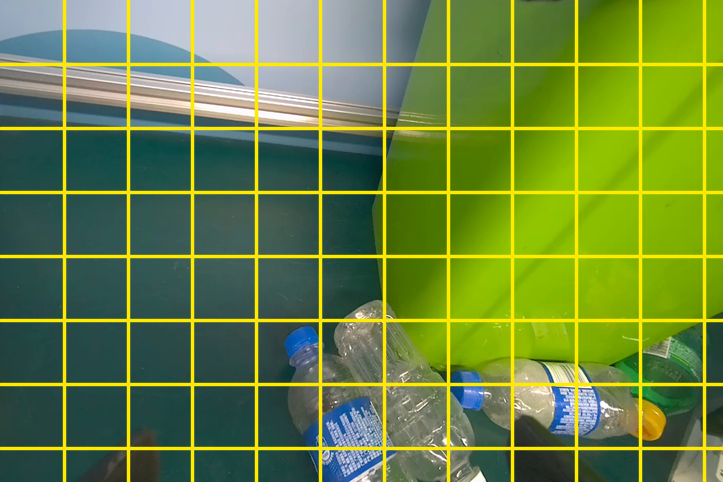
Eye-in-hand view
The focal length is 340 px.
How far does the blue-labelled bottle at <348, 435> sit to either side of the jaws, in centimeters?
1.7 centimetres to the right
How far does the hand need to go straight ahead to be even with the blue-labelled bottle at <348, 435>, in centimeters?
9.2 centimetres
